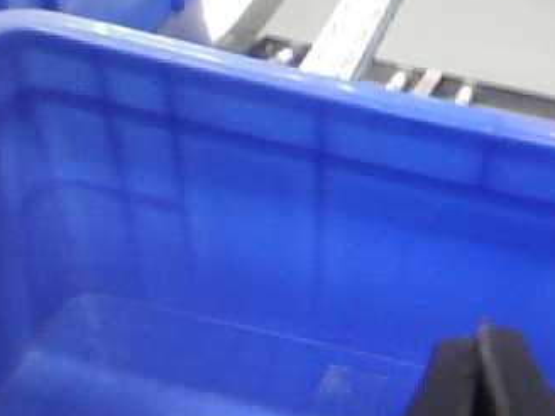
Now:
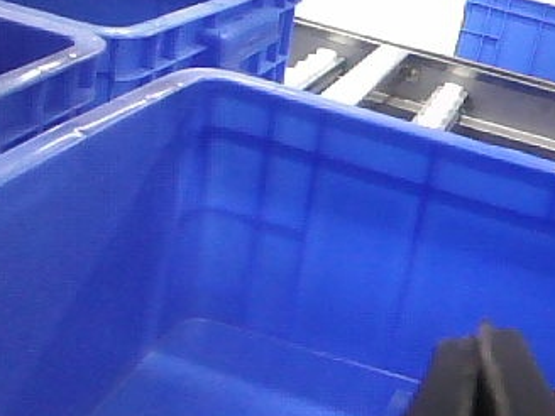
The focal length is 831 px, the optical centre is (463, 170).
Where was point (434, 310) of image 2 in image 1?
[358, 283]
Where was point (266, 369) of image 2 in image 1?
[169, 357]
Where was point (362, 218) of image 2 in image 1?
[249, 188]
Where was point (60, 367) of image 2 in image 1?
out of view
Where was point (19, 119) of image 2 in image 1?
out of view
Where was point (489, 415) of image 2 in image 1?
on the gripper
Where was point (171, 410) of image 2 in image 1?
out of view
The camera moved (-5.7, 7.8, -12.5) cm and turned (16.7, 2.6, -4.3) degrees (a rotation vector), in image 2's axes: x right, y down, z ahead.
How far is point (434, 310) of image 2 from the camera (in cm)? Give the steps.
Match in image 1: (358, 283)
Lens distortion: small
Corrected for the turn = (358, 283) rotated by (-16.7, -2.6, 4.3) degrees = (290, 539)
Parallax in y = 539 - 310 = 229 px
Pixels from centre = 539 - 170 = 369 px
Depth = (focal length × move down - pixels from centre × move ahead) / parallax = (831 × 7.8 - 369 × (-12.5)) / 229 = (6481.8 - (-4612.5)) / 229 = 11094.3 / 229 = 48.4 cm
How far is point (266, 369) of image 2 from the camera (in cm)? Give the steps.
Match in image 1: (169, 357)
Lens distortion: small
Corrected for the turn = (169, 357) rotated by (-16.7, -2.6, 4.3) degrees = (63, 616)
Parallax in y = 616 - 369 = 247 px
Pixels from centre = 616 - 170 = 446 px
Depth = (focal length × move down - pixels from centre × move ahead) / parallax = (831 × 7.8 - 446 × (-12.5)) / 247 = (6481.8 - (-5575)) / 247 = 12056.8 / 247 = 48.8 cm
